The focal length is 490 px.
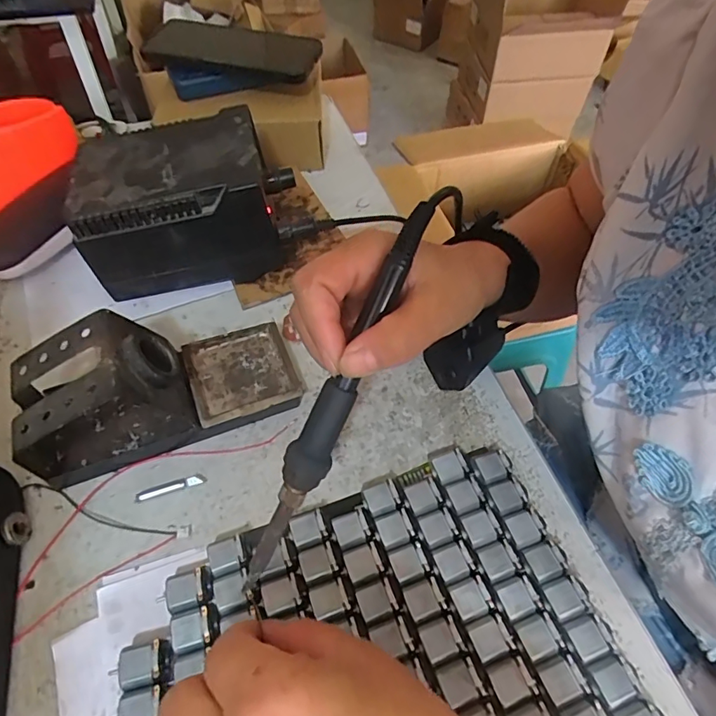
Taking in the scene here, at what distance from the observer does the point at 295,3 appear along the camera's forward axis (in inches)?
69.80

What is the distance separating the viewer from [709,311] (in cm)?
21.2

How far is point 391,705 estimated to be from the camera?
0.155 meters

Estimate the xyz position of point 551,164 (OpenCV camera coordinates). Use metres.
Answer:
(0.326, -0.327, 0.830)

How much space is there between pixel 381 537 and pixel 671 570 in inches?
5.45

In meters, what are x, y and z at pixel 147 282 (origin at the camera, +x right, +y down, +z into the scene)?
(-0.165, -0.059, 0.386)

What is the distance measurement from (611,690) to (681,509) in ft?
0.324

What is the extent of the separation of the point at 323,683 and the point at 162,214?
1.020ft

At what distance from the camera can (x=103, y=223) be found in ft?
1.124

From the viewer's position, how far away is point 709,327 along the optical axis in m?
0.210

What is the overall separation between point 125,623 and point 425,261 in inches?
9.67

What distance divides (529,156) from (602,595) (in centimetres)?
72.3

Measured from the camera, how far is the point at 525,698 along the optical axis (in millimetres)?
232

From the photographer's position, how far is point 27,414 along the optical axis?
27.7cm

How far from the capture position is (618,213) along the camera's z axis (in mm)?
228

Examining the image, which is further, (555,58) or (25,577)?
(555,58)

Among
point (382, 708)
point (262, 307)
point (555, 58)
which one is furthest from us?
point (555, 58)

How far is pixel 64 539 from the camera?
11.36 inches

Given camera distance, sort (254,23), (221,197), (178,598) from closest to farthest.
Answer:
(178,598)
(221,197)
(254,23)

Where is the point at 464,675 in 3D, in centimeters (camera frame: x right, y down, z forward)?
(5.2, 15.3, 23.8)

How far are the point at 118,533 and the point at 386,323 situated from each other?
208mm

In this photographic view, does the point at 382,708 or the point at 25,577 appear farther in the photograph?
the point at 25,577

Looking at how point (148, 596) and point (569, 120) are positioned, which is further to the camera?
point (569, 120)
